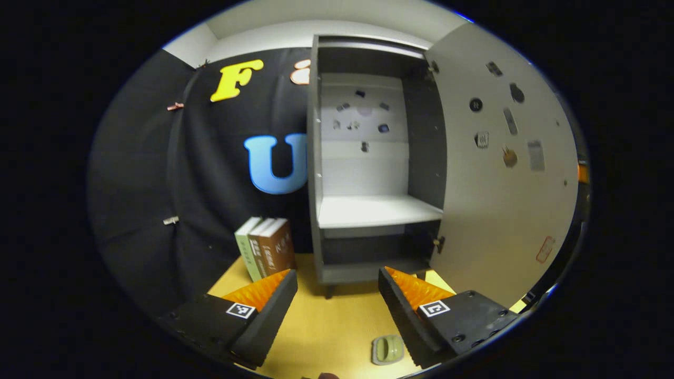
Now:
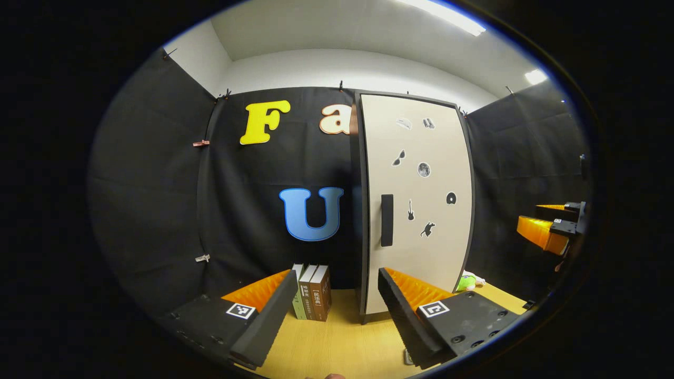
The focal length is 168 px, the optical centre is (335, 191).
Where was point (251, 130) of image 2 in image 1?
[222, 88]
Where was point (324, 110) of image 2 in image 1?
[297, 65]
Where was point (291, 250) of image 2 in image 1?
[255, 203]
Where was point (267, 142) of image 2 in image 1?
[236, 97]
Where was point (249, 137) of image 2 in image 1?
[220, 94]
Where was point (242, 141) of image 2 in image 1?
[212, 98]
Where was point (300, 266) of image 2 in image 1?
[257, 219]
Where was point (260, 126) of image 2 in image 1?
[231, 83]
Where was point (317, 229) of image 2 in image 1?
[283, 180]
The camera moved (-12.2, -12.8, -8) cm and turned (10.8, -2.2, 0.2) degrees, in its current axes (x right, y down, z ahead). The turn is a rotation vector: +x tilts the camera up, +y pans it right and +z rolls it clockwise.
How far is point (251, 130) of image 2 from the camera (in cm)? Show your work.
In image 1: (222, 88)
Lens distortion: too large to triangulate
Depth by eye ≈ 80.9 cm
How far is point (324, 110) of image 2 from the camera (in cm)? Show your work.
In image 1: (297, 65)
Lens distortion: too large to triangulate
Depth by eye ≈ 88.6 cm
